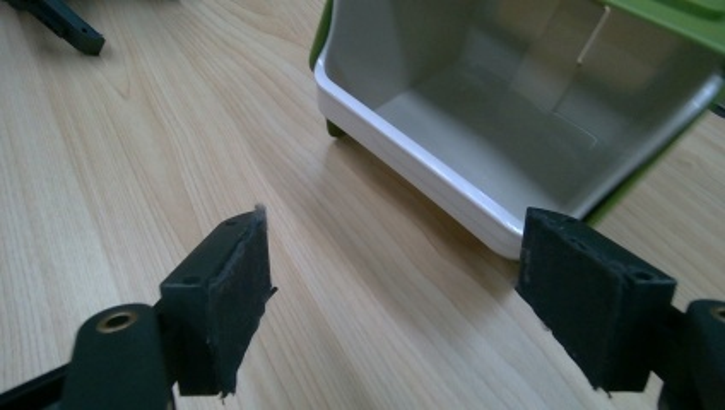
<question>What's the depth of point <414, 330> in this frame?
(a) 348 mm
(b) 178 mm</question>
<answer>b</answer>
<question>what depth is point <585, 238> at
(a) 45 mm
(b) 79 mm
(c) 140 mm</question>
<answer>b</answer>
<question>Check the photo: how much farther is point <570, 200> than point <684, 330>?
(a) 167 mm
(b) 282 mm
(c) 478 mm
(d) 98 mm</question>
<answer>a</answer>
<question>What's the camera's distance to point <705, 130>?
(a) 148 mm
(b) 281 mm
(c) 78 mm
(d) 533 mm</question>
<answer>b</answer>
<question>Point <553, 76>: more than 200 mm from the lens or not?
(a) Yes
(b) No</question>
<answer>a</answer>
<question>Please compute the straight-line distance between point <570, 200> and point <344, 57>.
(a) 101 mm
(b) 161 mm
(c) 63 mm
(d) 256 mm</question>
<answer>b</answer>
